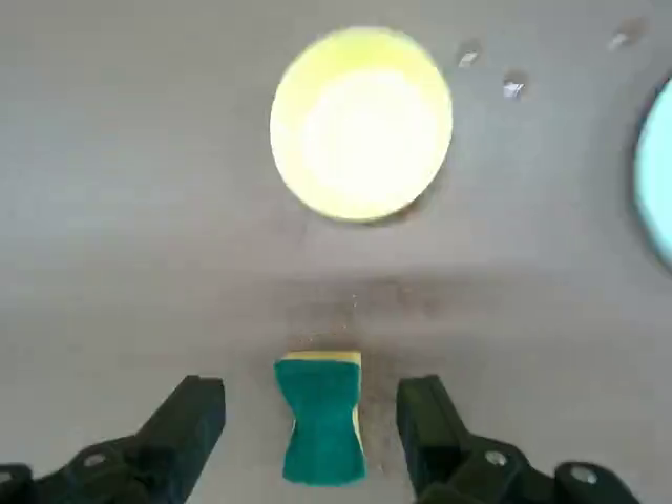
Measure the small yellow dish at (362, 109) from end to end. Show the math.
Physical size ≈ 12.0 cm
Edge pixels: (361, 27), (361, 221)
Size in the image = 221 - 27 = 194 px
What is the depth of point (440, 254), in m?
0.306
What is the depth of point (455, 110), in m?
0.293
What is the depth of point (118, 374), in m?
0.378
